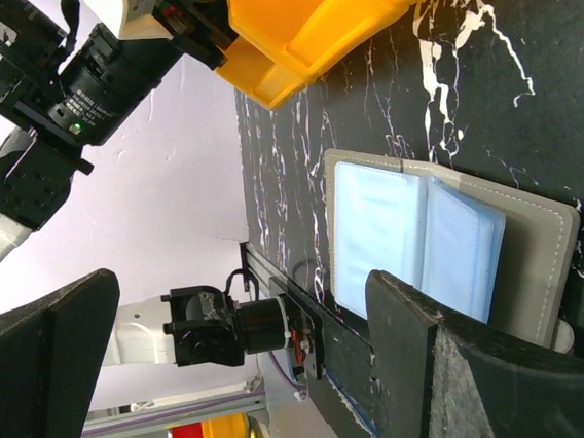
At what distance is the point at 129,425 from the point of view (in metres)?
0.769

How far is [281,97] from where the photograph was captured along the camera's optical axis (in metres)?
0.364

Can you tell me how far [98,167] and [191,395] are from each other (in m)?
0.456

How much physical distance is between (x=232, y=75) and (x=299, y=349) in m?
0.303

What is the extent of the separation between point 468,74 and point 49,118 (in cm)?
28.3

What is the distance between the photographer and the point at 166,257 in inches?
31.42

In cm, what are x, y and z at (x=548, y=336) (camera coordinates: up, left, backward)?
(-4.3, -9.2, -16.6)

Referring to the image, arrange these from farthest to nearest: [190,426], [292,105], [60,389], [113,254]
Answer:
1. [190,426]
2. [113,254]
3. [292,105]
4. [60,389]

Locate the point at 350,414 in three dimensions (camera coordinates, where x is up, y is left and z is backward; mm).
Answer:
(-172, -50, -391)

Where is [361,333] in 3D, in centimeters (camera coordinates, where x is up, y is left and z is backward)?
(-8.9, -5.3, -35.0)

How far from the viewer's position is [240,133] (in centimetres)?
74.5

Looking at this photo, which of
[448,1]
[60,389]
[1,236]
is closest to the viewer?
[60,389]

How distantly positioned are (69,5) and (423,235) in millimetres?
293

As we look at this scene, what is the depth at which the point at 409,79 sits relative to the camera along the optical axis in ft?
0.796

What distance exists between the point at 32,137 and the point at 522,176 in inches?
12.57

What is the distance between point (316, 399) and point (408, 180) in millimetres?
341

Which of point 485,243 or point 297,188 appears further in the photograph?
point 297,188

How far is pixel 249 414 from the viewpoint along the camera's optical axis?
856 millimetres

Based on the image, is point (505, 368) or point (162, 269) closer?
point (505, 368)

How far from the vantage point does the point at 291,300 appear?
0.523 meters

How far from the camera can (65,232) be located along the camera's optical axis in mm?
744

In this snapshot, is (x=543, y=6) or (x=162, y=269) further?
(x=162, y=269)

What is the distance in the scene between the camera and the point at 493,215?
0.543ft
